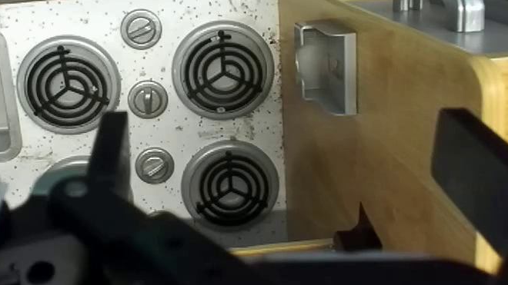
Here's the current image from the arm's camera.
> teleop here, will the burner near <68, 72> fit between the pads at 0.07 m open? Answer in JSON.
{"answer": false}
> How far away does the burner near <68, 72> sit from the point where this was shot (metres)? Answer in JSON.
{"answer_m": 0.721}
